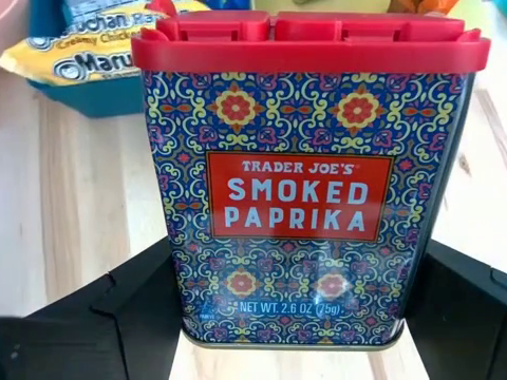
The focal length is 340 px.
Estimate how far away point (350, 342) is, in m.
0.090
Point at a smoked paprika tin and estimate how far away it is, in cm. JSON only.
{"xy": [305, 103], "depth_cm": 6.1}
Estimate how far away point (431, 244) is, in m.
0.096
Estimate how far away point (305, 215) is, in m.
0.074
